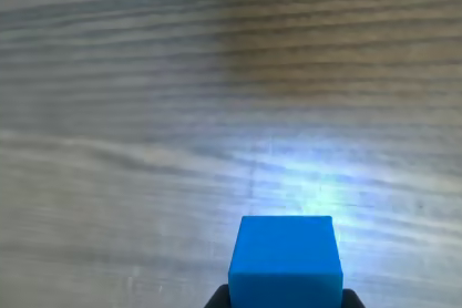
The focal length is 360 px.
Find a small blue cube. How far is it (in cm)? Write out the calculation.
Pixel: (284, 269)
Edges: (228, 284), (341, 284)
Span in the image = 341 − 228 = 113 px
Physical span ≈ 2.5 cm
Depth = focal length × physical span ÷ span in the image = 360 × 2.5 ÷ 113 = 8.0 cm
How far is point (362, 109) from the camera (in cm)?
19.6
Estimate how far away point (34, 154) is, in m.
0.214
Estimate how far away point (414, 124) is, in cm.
19.5
